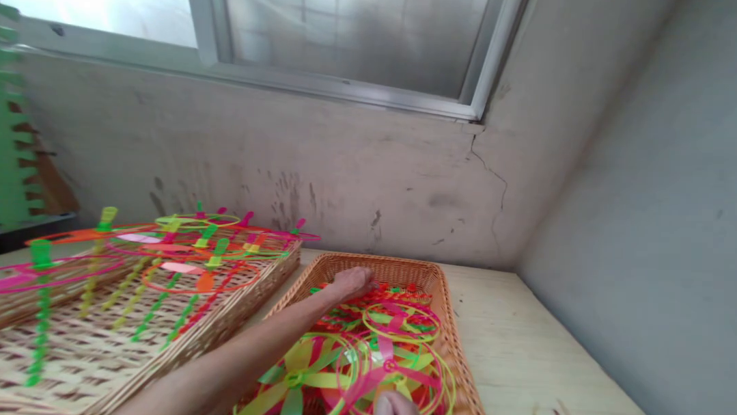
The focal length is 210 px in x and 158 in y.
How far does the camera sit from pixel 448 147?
53.8 cm

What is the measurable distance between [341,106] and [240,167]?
0.327 metres

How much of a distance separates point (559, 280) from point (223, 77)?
1035 mm

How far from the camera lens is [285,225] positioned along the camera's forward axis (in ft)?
2.260

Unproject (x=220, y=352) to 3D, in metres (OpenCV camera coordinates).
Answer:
(-0.122, 0.161, 0.186)

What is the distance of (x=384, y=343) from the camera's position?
0.285 meters

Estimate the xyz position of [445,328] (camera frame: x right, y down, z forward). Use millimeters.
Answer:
(123, 262, 311)

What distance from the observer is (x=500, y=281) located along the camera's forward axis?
591 millimetres

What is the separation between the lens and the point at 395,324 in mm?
321

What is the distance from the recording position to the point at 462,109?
21.41 inches

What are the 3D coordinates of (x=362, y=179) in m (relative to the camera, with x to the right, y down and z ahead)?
(-0.013, -0.099, 0.596)

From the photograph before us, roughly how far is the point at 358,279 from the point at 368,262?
140 mm

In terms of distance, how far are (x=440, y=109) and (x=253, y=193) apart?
572 mm

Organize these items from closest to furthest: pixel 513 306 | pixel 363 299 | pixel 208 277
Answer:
pixel 208 277 → pixel 363 299 → pixel 513 306

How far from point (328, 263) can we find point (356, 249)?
7.35 inches

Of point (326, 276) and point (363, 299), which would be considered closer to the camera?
point (363, 299)

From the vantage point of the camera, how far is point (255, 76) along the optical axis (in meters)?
0.544

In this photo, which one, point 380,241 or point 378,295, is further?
point 380,241

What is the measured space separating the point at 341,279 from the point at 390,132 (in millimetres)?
451

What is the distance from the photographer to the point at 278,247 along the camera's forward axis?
58.0 cm

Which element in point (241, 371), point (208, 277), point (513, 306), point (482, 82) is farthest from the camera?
point (482, 82)

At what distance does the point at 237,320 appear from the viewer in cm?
38.5

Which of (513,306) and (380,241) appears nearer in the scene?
(513,306)
